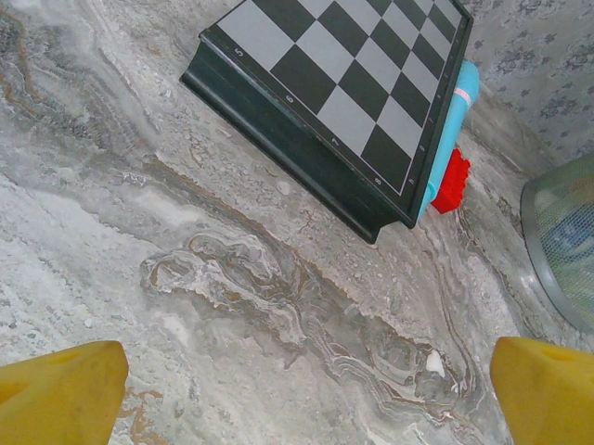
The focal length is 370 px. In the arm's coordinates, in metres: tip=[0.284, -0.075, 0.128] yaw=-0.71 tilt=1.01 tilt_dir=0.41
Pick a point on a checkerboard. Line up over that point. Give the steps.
Checkerboard: pixel (359, 69)
Where the gripper would land: (175, 371)
Gap right in the image ≈ 0.093 m
Gap up in the image ≈ 0.213 m
Image right, in the arm's axes = (cos(yaw), sin(yaw)) = (cos(-0.71), sin(-0.71)) = (0.758, -0.652)
Image up, in the arm's axes = (-sin(yaw), cos(yaw)) = (0.652, 0.758)
Move = gap right × image right + gap up × image up = 0.093 × (0.758, -0.652) + 0.213 × (0.652, 0.758) = (0.209, 0.101) m
Goal = tip + move = (0.284, -0.075) + (0.209, 0.101) = (0.493, 0.026) m
Distance to move = √(0.209² + 0.101²) = 0.232 m
Already lined up (within 0.02 m)? 0.232 ≥ 0.02, so no
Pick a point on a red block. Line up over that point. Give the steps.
Red block: pixel (450, 195)
Where the gripper would land: (175, 371)
Gap right in the image ≈ 0.219 m
Gap up in the image ≈ 0.154 m
Image right, in the arm's axes = (cos(yaw), sin(yaw)) = (cos(-0.71), sin(-0.71)) = (0.758, -0.652)
Image up, in the arm's axes = (-sin(yaw), cos(yaw)) = (0.652, 0.758)
Move = gap right × image right + gap up × image up = 0.219 × (0.758, -0.652) + 0.154 × (0.652, 0.758) = (0.266, -0.026) m
Goal = tip + move = (0.284, -0.075) + (0.266, -0.026) = (0.550, -0.101) m
Distance to move = √(0.266² + (-0.026)²) = 0.267 m
Already lined up (within 0.02 m)? 0.267 ≥ 0.02, so no
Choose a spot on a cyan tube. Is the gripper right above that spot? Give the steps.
Cyan tube: pixel (465, 96)
Where the gripper would land: (175, 371)
Gap right in the image ≈ 0.240 m
Gap up in the image ≈ 0.264 m
Image right, in the arm's axes = (cos(yaw), sin(yaw)) = (cos(-0.71), sin(-0.71)) = (0.758, -0.652)
Image up, in the arm's axes = (-sin(yaw), cos(yaw)) = (0.652, 0.758)
Move = gap right × image right + gap up × image up = 0.240 × (0.758, -0.652) + 0.264 × (0.652, 0.758) = (0.354, 0.044) m
Goal = tip + move = (0.284, -0.075) + (0.354, 0.044) = (0.638, -0.031) m
Distance to move = √(0.354² + 0.044²) = 0.357 m
Lined up (within 0.02 m)? 0.357 ≥ 0.02, so no
